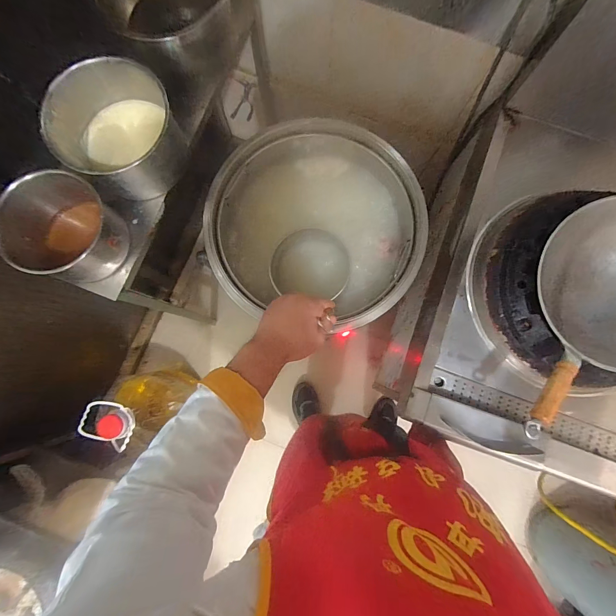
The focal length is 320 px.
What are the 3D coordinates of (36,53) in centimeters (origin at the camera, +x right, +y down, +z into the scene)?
(-52.4, -49.0, 62.3)

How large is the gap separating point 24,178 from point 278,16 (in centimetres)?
73.6

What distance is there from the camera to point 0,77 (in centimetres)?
57.0

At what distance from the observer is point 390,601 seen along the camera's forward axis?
0.20 metres

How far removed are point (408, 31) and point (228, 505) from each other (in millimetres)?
1641

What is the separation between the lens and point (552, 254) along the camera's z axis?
2.191 feet

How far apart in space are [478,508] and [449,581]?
16.8 centimetres

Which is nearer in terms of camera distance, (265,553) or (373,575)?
(373,575)

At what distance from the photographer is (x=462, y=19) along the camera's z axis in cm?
70.3

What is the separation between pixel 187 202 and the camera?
1443 millimetres

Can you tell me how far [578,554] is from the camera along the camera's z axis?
1117 millimetres

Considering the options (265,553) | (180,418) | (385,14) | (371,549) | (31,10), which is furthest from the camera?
(385,14)

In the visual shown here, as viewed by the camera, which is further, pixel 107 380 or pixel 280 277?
pixel 107 380

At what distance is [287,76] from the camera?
1.00 metres

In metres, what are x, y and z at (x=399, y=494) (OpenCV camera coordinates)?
(0.099, 0.201, 0.349)

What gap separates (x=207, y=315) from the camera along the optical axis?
1.49 meters

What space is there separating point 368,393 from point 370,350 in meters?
0.20

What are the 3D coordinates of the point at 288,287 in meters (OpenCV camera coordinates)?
(-0.047, -0.050, 0.781)

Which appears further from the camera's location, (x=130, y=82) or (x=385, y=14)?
(x=385, y=14)

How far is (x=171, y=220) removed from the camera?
1415 millimetres

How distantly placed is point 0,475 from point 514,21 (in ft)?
6.30

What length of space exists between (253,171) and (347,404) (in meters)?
1.09

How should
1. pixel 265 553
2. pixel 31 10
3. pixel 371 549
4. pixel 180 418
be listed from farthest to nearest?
pixel 31 10
pixel 180 418
pixel 265 553
pixel 371 549
